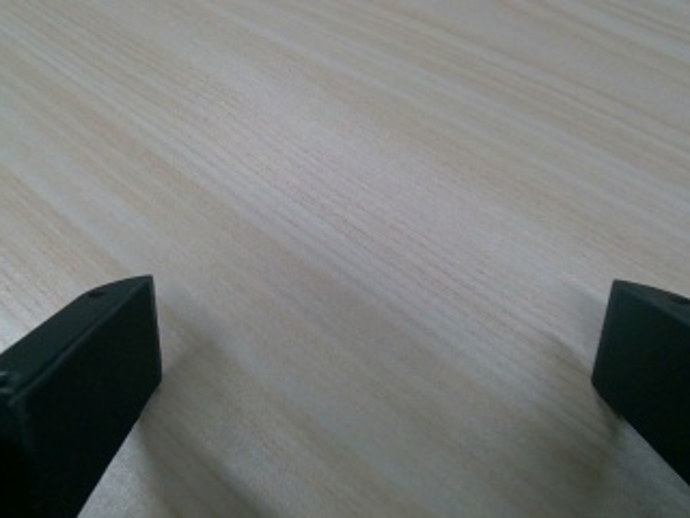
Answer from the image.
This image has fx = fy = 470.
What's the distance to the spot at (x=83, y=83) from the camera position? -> 5.3 inches.
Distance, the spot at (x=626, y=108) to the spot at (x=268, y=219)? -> 4.2 inches.
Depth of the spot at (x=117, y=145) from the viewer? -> 4.9 inches.
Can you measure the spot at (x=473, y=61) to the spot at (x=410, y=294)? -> 3.2 inches.
